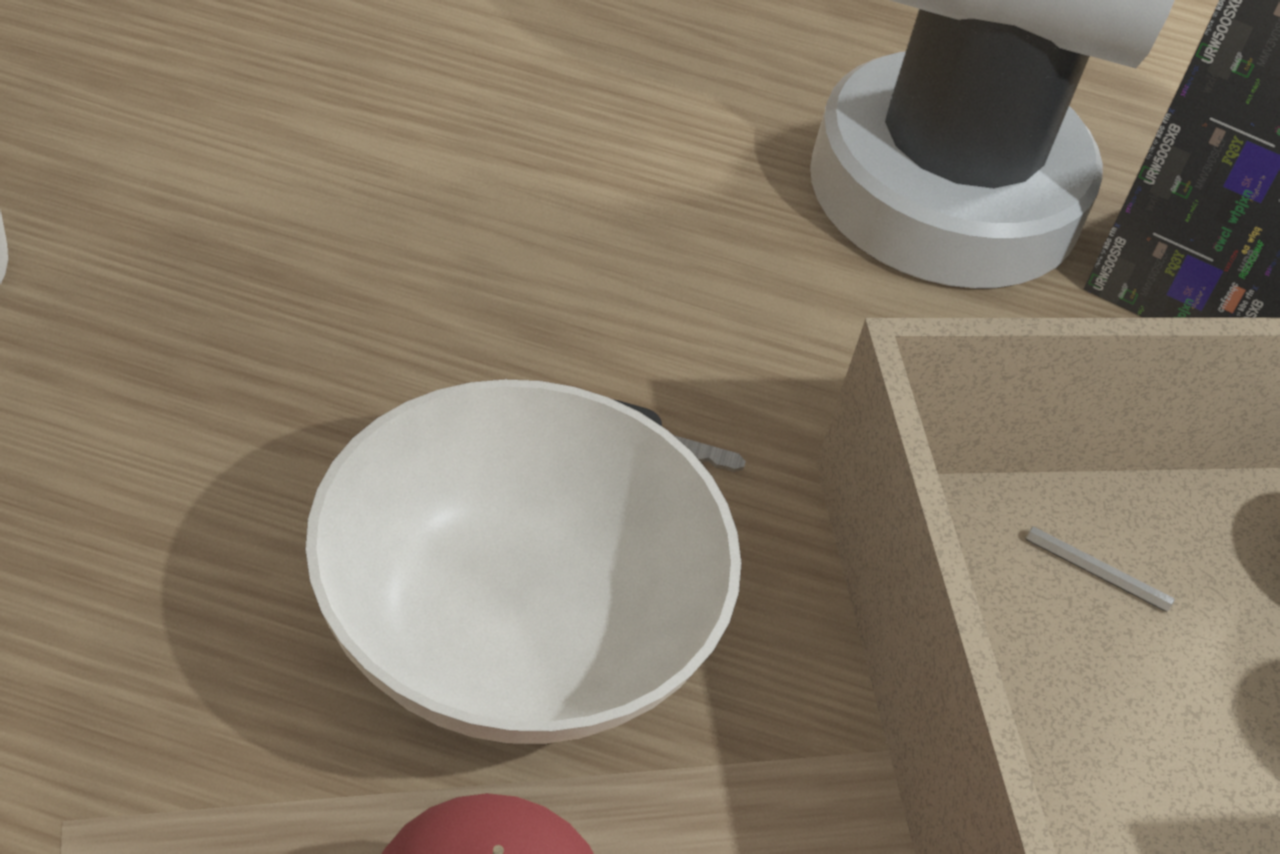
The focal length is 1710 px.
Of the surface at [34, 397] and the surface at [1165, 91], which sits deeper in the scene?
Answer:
the surface at [1165, 91]
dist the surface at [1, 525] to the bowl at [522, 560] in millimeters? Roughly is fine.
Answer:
around 167 mm
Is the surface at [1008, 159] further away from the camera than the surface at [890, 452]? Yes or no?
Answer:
yes
